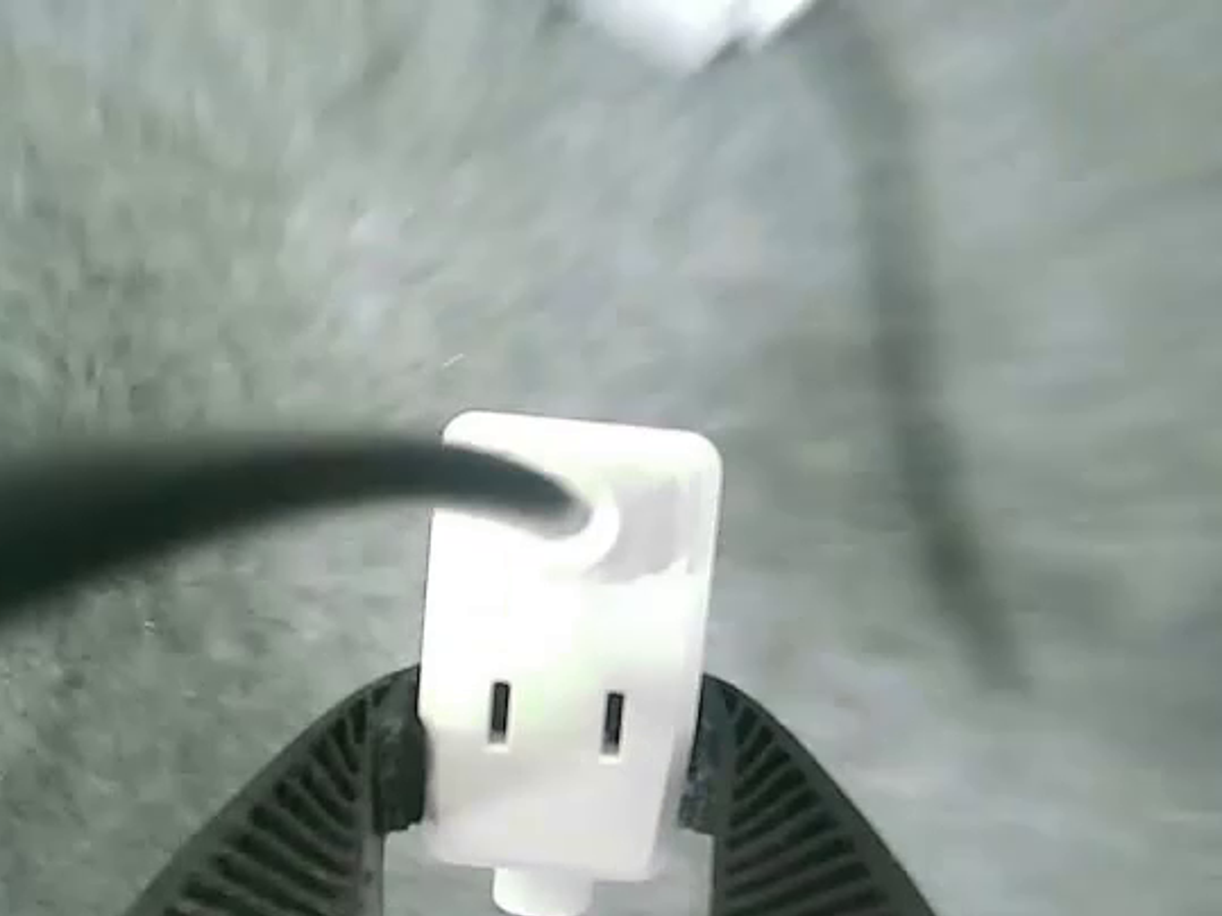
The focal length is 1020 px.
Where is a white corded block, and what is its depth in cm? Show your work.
Location: (563, 645)
Edges: (421, 656), (699, 683)
Span in the image = √((699 − 421)² + (683 − 656)²) = 279 px
Real span ≈ 3.3 cm
Depth = focal length × real span ÷ span in the image = 1020 × 3.3 ÷ 279 = 12.1 cm
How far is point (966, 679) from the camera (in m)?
0.198
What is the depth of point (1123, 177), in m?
0.182
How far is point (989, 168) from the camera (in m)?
0.184
